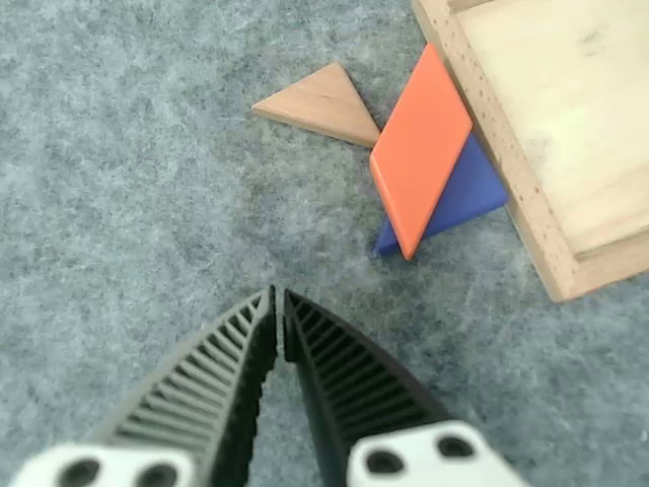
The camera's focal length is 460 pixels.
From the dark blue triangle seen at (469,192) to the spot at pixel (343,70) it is 5.4 cm.
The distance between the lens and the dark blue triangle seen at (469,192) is 13.5 cm.
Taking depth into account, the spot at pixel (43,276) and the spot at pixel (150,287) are 3.2 cm apart.
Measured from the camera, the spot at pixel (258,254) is 14.0 cm away.
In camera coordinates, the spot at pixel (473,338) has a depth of 13.8 cm.
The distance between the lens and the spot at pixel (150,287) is 13.8 cm.
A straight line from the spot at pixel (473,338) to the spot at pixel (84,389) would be 11.4 cm long.
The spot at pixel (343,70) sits 14.5 cm from the camera.
